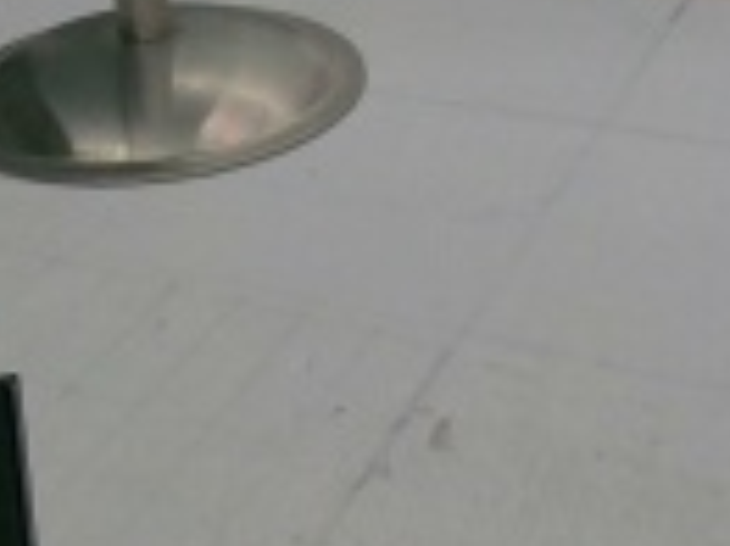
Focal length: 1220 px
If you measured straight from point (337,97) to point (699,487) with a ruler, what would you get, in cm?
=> 21.0 cm
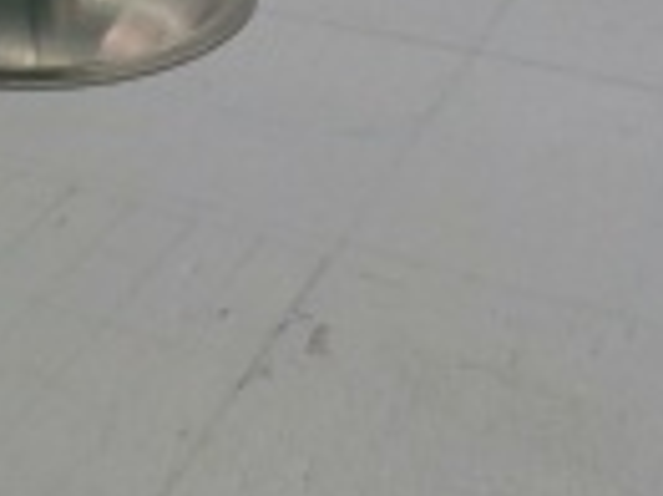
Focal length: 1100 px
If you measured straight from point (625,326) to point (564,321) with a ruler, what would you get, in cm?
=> 1.5 cm
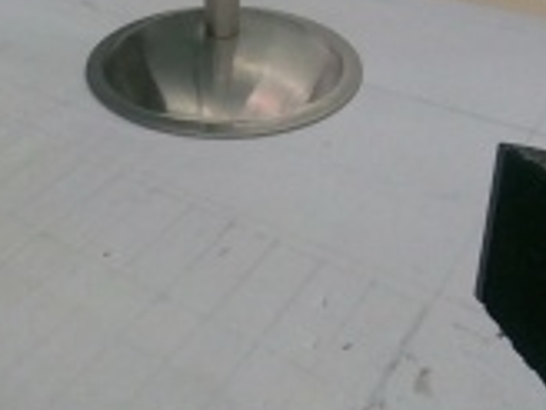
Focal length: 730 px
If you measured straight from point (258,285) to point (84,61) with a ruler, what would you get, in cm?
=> 19.6 cm
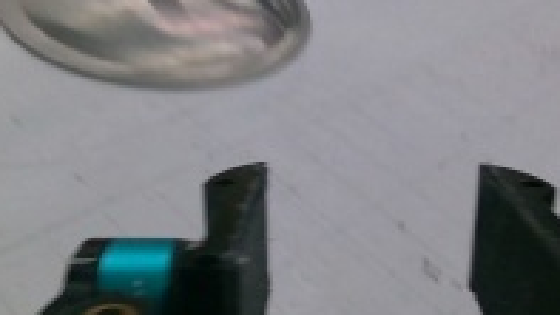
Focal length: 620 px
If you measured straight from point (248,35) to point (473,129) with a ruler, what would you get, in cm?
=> 11.2 cm
